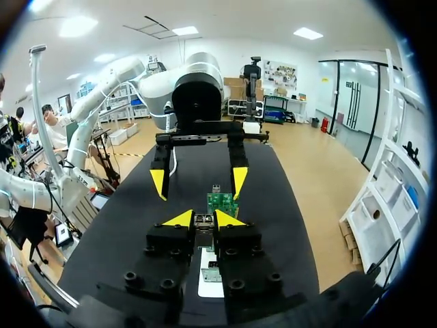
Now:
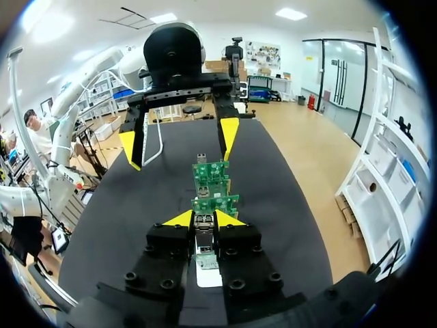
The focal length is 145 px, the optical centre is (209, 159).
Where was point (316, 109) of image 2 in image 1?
[329, 132]
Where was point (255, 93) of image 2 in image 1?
[270, 113]
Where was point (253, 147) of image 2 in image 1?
[263, 175]
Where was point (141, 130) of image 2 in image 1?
[168, 168]
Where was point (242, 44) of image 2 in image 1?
[260, 64]
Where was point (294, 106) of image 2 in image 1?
[308, 128]
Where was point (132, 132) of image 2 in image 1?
[162, 171]
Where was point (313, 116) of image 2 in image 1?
[325, 139]
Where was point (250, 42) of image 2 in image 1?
[268, 61]
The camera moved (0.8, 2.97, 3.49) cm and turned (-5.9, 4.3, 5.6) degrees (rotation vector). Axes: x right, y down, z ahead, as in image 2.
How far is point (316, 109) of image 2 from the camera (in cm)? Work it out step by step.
In image 1: (329, 132)
Lens distortion: too large to triangulate
Depth by eye: about 319.2 cm
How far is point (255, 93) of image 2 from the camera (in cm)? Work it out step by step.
In image 1: (270, 113)
Lens distortion: too large to triangulate
Depth by eye: about 343.0 cm
